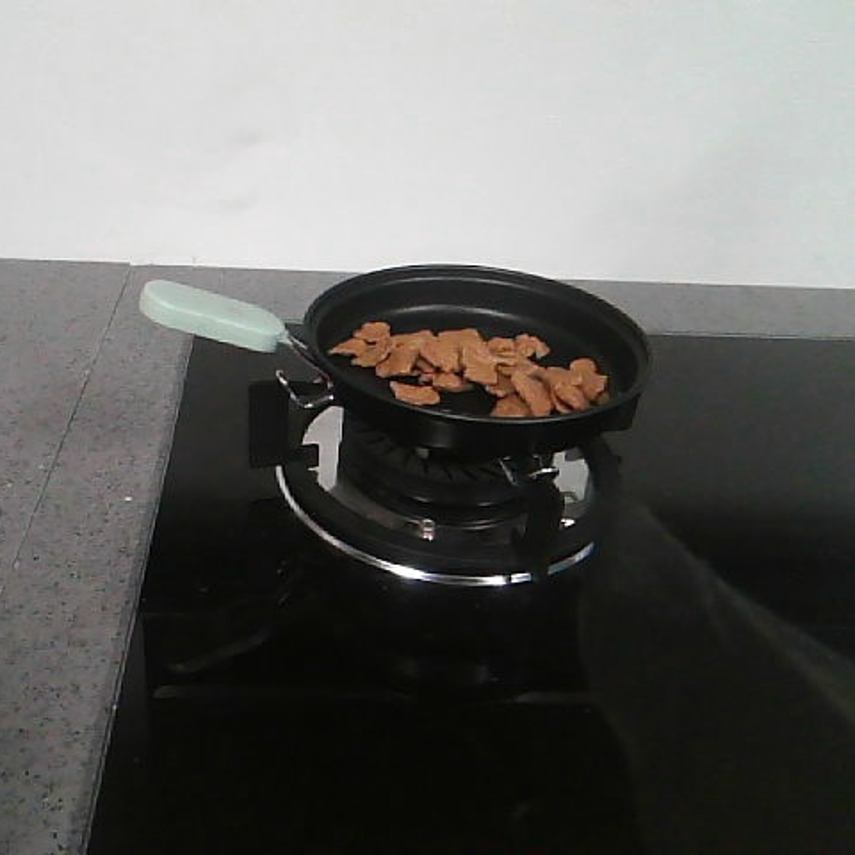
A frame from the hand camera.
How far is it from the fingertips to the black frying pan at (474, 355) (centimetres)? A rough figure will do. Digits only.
33
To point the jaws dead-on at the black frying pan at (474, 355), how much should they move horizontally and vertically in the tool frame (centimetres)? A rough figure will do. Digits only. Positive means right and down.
[9, 6]
